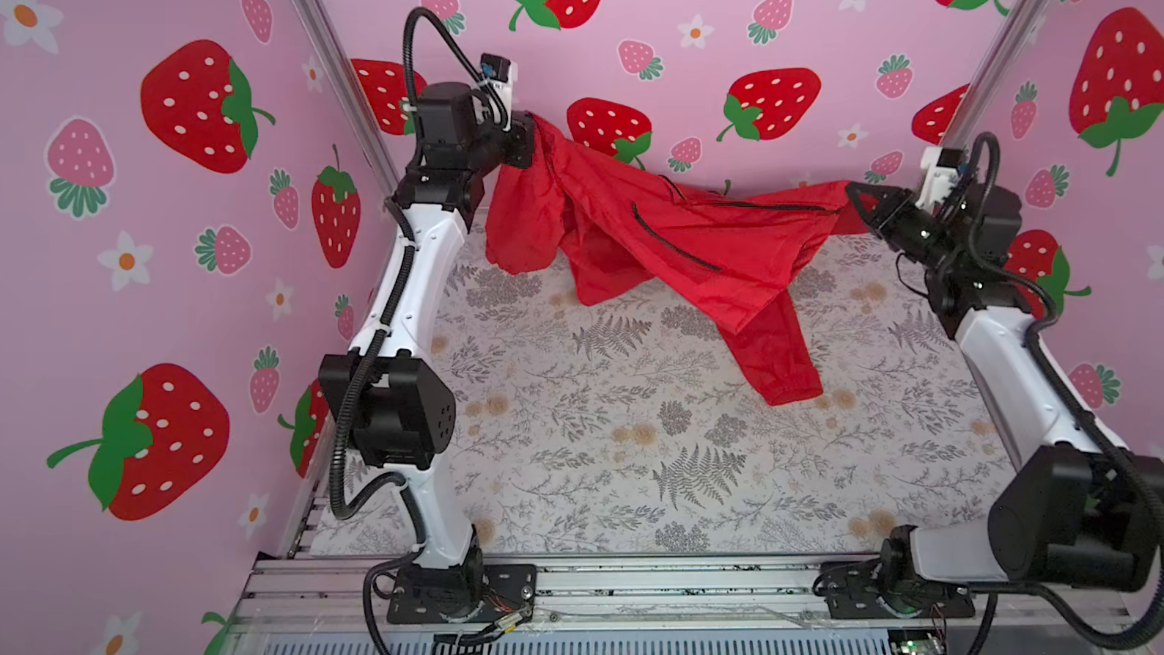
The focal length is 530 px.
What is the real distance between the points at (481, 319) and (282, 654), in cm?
55.7
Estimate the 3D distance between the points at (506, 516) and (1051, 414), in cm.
71.2
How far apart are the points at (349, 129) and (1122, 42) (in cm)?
126.3
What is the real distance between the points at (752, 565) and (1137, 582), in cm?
46.3
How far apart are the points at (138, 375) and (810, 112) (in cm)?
111.7
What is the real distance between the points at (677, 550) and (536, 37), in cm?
86.8
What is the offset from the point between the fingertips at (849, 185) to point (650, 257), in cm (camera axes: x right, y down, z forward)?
-29.2, 10.6, -7.4
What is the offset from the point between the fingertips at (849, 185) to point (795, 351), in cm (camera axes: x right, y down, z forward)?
-2.2, 27.3, 18.4
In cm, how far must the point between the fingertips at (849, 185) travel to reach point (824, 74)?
35.3
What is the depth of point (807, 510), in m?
0.83
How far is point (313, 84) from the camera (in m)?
0.92
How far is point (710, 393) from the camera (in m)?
0.95
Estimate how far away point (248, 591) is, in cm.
76.0
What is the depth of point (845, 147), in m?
1.15
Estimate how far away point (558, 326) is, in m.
1.04
